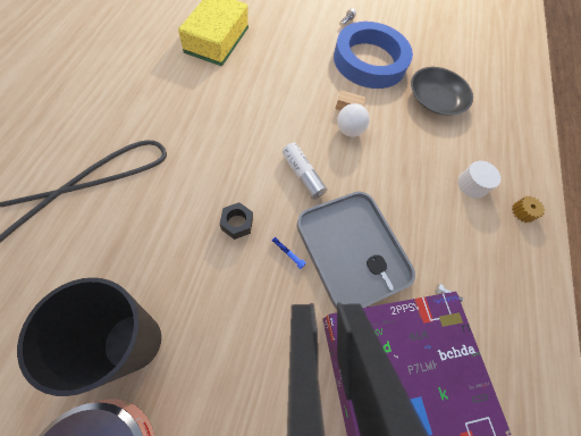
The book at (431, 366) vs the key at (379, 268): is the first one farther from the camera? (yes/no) No.
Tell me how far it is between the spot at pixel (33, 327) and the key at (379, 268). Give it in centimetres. 29.3 cm.
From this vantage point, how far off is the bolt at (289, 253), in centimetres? 33.5 cm.
